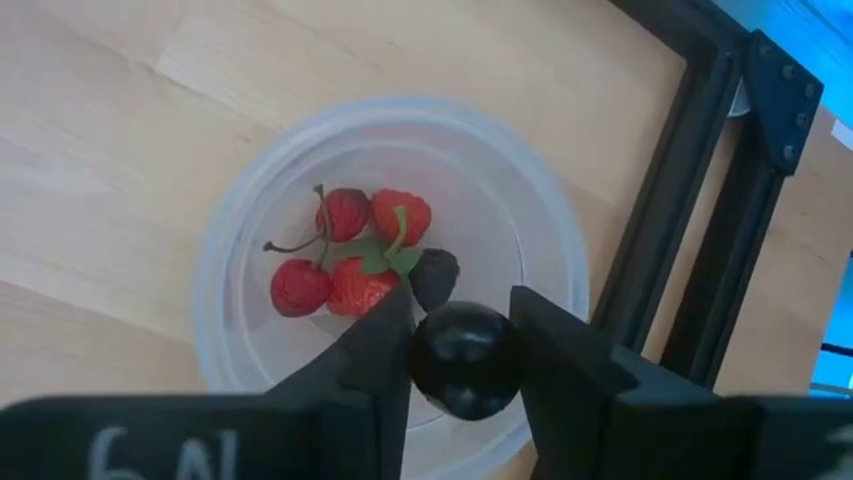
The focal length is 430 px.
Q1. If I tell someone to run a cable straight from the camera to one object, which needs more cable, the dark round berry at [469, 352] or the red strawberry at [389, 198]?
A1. the red strawberry

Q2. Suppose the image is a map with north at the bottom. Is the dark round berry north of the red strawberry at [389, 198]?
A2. yes

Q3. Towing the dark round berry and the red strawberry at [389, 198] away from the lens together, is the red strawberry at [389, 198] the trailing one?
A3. no

